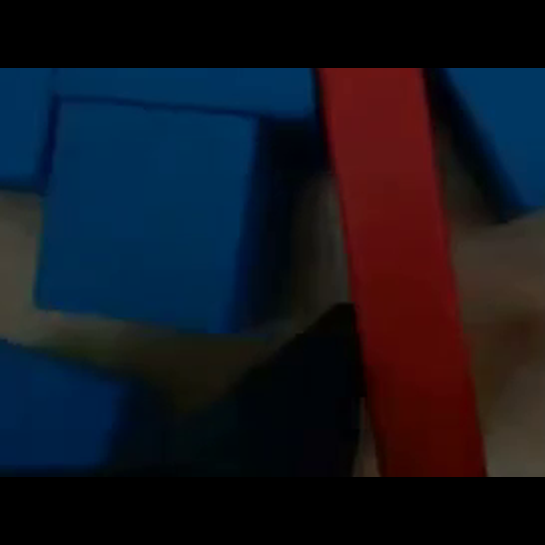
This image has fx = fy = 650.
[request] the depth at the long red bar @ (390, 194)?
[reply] 86 mm.
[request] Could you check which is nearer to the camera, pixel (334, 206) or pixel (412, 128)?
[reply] Pixel (412, 128).
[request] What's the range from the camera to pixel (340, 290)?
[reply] 118 mm.
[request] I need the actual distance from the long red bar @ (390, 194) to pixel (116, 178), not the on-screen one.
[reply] 39 mm.
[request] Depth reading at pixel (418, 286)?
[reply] 86 mm.
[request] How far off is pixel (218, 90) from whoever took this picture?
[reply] 93 mm.
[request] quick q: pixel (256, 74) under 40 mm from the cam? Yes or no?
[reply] No.
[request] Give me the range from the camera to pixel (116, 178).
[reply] 96 mm.
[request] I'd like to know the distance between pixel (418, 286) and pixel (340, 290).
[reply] 33 mm.
